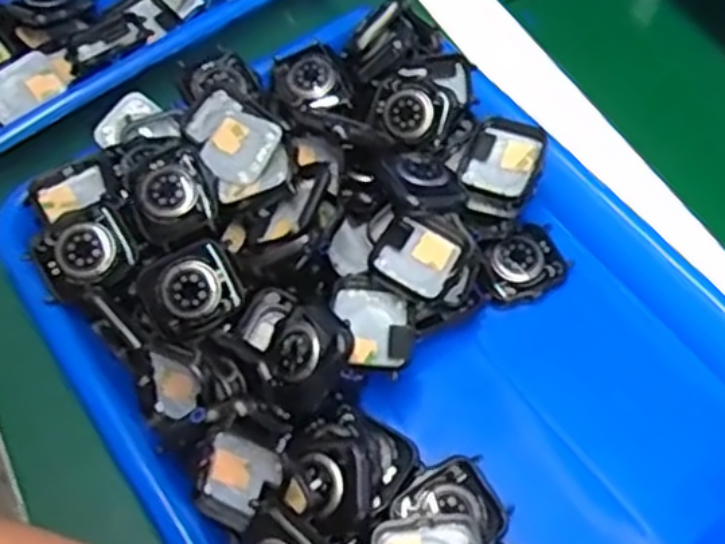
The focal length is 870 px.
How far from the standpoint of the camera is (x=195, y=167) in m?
0.398

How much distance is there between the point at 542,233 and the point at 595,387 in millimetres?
77

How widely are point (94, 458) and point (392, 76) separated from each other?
0.227 metres

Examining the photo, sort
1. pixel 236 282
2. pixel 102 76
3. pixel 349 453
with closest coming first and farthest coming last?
1. pixel 349 453
2. pixel 236 282
3. pixel 102 76

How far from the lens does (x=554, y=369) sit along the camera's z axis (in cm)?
40.3

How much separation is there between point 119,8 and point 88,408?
0.244 meters

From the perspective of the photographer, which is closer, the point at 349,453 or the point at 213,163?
the point at 349,453

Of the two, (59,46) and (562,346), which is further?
(59,46)

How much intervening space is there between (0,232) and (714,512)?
33.5cm

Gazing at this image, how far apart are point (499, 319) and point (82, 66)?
0.259 metres

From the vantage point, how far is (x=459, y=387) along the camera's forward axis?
0.399 metres

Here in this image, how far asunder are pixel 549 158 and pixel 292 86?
0.136 meters

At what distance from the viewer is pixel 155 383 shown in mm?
374

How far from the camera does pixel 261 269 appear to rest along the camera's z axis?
0.367 m

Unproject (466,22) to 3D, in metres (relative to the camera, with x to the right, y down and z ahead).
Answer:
(0.070, -0.168, 0.569)

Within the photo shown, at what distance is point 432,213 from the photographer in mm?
390

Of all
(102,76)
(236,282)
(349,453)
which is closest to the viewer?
(349,453)

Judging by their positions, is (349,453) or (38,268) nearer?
(349,453)

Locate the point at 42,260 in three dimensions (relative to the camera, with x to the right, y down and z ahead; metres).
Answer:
(-0.140, -0.006, 0.389)

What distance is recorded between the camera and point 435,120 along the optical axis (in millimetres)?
420

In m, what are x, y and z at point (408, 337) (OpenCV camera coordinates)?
(0.020, 0.028, 0.377)

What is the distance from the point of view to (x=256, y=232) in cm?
39.2

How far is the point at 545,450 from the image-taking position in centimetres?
38.8
